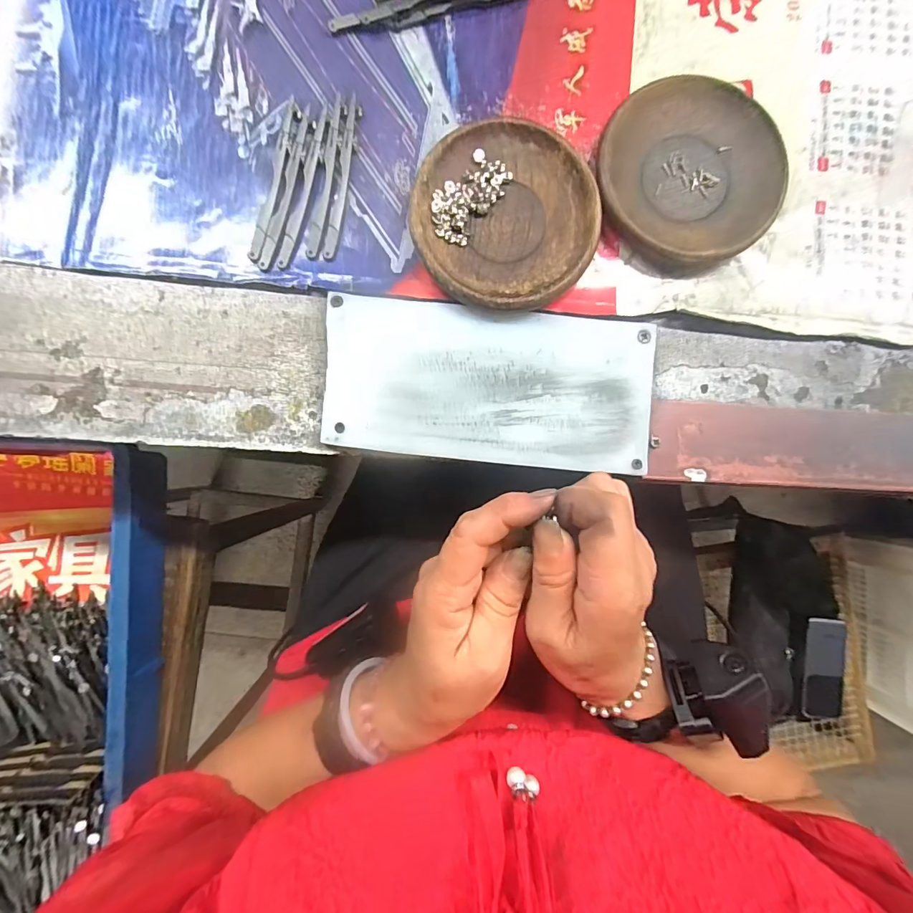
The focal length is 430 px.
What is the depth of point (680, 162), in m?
0.259
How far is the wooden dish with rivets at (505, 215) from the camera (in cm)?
25.9
